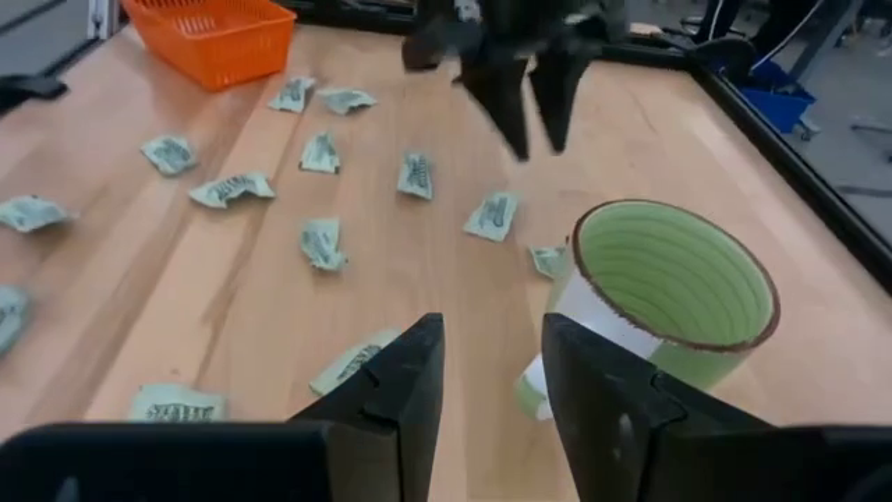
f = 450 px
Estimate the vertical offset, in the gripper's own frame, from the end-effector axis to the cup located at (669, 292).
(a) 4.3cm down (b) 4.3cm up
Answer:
a
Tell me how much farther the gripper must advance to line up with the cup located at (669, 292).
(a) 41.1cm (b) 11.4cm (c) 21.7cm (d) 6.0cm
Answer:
b
